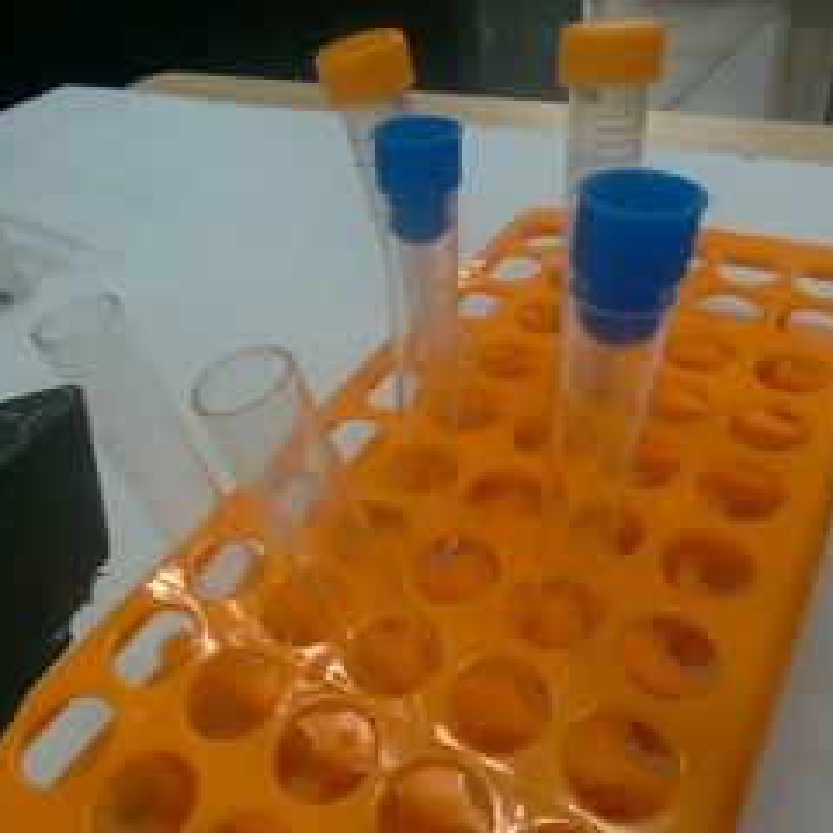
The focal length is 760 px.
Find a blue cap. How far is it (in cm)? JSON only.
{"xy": [418, 147], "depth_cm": 13.0}
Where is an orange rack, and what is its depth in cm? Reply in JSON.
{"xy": [598, 737], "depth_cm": 12.7}
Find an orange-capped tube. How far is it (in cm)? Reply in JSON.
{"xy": [362, 60], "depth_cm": 16.3}
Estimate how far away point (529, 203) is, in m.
0.384
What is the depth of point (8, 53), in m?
0.794
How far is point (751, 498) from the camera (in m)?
0.163
